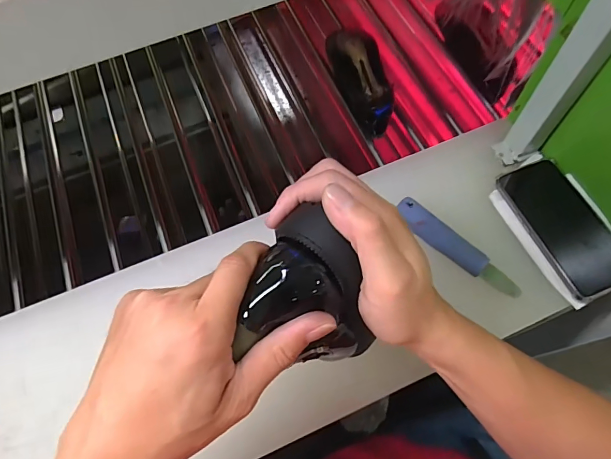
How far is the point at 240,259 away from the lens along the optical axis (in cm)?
24.9

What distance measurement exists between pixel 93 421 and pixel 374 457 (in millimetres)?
362

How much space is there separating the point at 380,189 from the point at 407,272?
327 millimetres

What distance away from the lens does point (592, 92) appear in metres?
0.403

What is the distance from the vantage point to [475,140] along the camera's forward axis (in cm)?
51.3

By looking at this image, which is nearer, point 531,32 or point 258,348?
point 258,348

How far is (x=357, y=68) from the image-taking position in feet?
1.979

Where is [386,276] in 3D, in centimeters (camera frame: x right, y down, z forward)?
(4.8, 2.7, 24.4)

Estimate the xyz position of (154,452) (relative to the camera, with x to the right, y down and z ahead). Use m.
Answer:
(-0.077, 0.114, 0.220)

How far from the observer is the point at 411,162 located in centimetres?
53.8

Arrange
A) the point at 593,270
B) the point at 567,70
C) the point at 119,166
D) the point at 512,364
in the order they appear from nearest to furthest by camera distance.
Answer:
1. the point at 512,364
2. the point at 567,70
3. the point at 593,270
4. the point at 119,166

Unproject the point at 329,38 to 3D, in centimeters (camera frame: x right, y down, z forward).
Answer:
(4.0, -30.5, 65.1)

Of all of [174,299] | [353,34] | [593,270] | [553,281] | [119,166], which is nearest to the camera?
[174,299]

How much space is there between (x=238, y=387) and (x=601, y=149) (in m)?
0.424

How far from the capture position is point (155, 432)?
0.713 ft

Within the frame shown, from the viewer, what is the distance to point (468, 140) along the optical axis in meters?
0.512

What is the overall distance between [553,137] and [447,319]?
31.6 centimetres

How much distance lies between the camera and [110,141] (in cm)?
86.2

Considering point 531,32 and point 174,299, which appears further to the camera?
point 531,32

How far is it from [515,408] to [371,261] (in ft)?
0.551

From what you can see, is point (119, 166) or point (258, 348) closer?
point (258, 348)

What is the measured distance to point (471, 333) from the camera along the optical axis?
0.966 ft

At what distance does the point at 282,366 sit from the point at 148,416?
7.3cm
